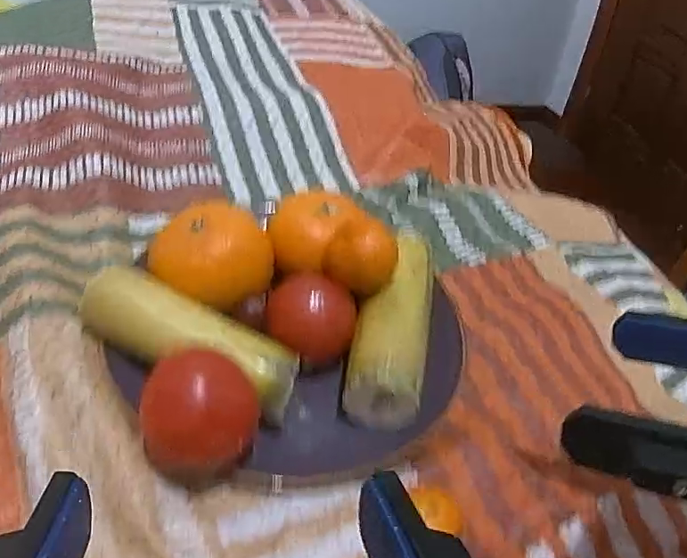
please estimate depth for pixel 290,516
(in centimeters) 21.4 centimeters
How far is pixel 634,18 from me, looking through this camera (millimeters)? 1703 millimeters
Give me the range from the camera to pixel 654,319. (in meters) 0.176 meters
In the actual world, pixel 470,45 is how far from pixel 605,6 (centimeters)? 66.0 centimeters
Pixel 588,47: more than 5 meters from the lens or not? no
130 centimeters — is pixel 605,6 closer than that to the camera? no
